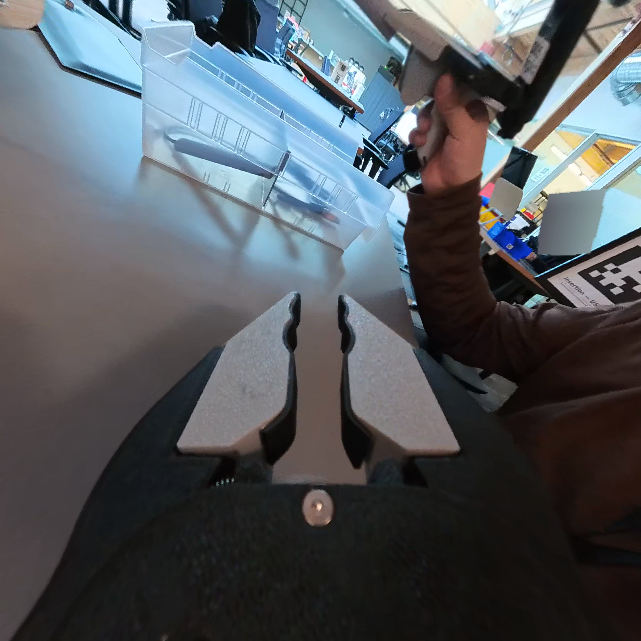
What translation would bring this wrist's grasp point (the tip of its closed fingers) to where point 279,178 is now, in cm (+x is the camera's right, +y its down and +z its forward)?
(-4.7, -15.1, 16.0)

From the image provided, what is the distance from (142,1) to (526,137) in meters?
5.310

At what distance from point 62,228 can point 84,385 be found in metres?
0.120

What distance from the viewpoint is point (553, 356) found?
338 mm

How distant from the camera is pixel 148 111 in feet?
0.833

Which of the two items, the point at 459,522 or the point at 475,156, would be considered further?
the point at 475,156

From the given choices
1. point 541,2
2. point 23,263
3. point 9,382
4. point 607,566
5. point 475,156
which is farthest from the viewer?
point 541,2

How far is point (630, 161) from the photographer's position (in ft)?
11.575

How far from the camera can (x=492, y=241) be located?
72.92 inches

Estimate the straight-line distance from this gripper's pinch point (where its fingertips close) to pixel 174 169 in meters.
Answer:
0.266

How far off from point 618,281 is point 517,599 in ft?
3.556

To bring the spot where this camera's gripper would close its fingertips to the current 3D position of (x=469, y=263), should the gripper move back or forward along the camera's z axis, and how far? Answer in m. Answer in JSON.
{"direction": "forward", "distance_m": 0.211}

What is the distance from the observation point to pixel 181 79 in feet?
0.779

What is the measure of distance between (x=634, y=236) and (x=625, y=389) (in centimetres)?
85.0

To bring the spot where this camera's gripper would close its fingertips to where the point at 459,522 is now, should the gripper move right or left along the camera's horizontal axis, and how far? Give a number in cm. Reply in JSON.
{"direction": "right", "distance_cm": 2.5}

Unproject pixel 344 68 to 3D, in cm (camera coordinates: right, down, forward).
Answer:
(39.5, -422.6, 451.2)

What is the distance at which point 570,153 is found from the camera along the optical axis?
427.7cm

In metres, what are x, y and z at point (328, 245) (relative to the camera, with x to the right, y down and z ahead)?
(0.011, -0.108, 0.386)

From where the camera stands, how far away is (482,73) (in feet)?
0.846

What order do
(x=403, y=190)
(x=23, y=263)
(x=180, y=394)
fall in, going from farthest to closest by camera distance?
(x=403, y=190)
(x=23, y=263)
(x=180, y=394)

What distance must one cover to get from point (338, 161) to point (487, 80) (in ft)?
0.519

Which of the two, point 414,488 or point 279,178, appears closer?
point 414,488

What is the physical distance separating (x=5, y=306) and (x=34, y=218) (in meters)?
0.076

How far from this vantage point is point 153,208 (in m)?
0.241

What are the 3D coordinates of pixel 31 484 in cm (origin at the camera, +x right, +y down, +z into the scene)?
(-11.2, 6.3, 10.4)

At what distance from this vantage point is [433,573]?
0.138ft
